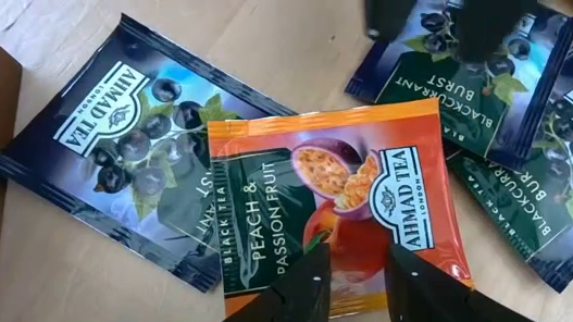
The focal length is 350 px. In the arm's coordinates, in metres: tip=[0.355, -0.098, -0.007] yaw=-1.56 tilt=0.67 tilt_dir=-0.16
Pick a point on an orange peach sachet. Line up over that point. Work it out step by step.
Orange peach sachet: at (333, 207)
Where the gripper would land: (346, 262)
Gap right in the image: about -0.006 m
Gap up in the image: about 0.014 m
Image right, in the arm's axes = (cos(yaw), sin(yaw)) = (cos(-1.56), sin(-1.56)) = (0.011, -1.000)
Image up, in the arm's axes = (-sin(yaw), cos(yaw)) = (1.000, 0.011)
Move = gap right * image right + gap up * image up = -0.006 * (0.011, -1.000) + 0.014 * (1.000, 0.011) = (0.014, 0.006) m
Goal = tip + move = (0.355, -0.098) + (0.014, 0.006) = (0.369, -0.092) m
Distance to move = sqrt(0.014^2 + 0.006^2) = 0.015 m
Lined up already (within 0.02 m)? 0.015 < 0.02, so yes
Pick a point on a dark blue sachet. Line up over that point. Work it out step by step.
Dark blue sachet: at (137, 152)
Where the gripper would land: (346, 262)
Gap right in the image: about -0.066 m
Gap up in the image: about 0.032 m
Image right, in the arm's axes = (cos(yaw), sin(yaw)) = (cos(-1.56), sin(-1.56)) = (0.011, -1.000)
Image up, in the arm's axes = (-sin(yaw), cos(yaw)) = (1.000, 0.011)
Move = gap right * image right + gap up * image up = -0.066 * (0.011, -1.000) + 0.032 * (1.000, 0.011) = (0.031, 0.066) m
Goal = tip + move = (0.355, -0.098) + (0.031, 0.066) = (0.386, -0.032) m
Distance to move = sqrt(0.031^2 + 0.066^2) = 0.073 m
Lined up already (within 0.02 m)? 0.073 >= 0.02, so no
